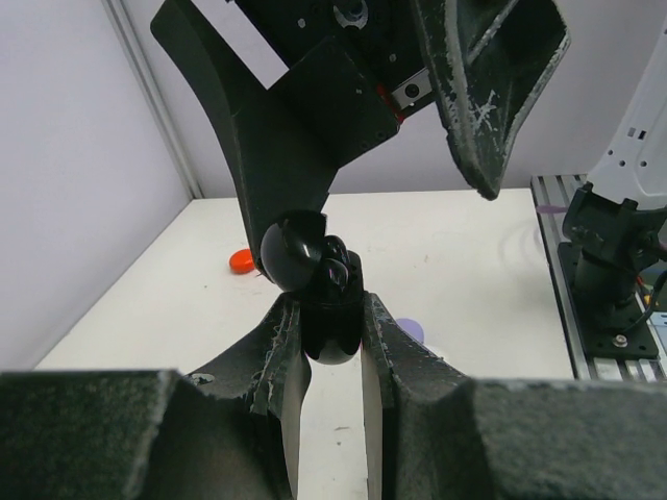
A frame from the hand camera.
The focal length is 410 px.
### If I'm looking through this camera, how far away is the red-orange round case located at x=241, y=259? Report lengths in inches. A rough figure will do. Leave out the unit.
26

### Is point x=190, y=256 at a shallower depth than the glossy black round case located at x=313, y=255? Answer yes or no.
No

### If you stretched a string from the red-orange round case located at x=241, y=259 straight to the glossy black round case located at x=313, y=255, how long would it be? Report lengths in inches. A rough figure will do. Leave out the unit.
22

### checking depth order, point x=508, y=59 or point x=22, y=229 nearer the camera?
point x=508, y=59

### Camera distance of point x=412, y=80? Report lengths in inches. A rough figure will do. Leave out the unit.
7

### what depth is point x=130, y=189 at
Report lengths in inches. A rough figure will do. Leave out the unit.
31

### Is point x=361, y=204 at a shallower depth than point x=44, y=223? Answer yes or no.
No

